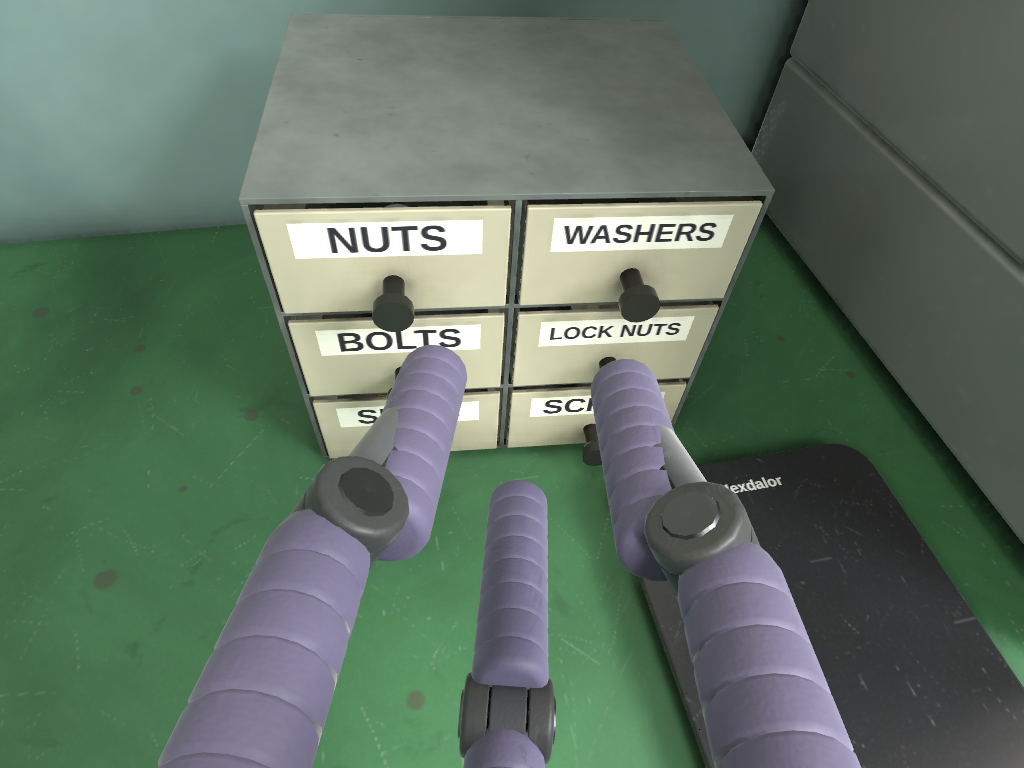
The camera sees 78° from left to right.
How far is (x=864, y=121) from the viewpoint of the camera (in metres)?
0.436

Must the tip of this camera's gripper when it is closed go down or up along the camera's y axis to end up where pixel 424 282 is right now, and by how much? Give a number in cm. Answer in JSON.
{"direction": "up", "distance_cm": 6.1}

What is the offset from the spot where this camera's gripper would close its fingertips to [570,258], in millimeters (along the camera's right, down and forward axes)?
(24, -72, 157)

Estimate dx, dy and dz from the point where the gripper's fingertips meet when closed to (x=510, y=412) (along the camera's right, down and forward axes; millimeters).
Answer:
(-3, 2, 243)

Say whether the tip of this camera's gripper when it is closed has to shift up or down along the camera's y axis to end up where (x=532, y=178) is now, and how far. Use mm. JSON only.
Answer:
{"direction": "up", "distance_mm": 102}

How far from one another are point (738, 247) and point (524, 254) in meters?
0.100

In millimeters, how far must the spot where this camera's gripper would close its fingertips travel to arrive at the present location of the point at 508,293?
186

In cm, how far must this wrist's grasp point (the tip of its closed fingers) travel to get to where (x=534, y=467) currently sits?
27.2

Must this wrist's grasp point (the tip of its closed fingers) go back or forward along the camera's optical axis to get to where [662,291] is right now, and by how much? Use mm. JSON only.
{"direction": "forward", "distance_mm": 179}

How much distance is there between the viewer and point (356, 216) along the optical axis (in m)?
0.257

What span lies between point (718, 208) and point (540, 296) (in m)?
0.088

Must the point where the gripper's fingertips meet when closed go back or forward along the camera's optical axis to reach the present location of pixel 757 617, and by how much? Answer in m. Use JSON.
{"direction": "back", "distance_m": 0.058}

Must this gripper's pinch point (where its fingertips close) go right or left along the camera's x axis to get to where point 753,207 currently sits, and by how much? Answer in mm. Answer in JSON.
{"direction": "right", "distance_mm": 103}

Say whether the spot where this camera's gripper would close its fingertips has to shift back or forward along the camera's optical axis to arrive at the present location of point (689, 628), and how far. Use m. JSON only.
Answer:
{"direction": "back", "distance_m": 0.052}

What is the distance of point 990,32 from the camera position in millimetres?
341

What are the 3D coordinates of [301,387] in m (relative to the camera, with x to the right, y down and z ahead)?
(-0.114, 0.002, 0.339)

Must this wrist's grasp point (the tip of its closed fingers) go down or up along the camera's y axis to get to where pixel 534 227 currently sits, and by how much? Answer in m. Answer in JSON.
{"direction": "up", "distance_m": 0.082}

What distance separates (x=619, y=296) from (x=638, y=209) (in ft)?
0.165

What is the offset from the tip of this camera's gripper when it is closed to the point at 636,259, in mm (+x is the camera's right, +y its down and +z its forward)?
(55, -72, 161)

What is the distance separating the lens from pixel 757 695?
0.211 ft
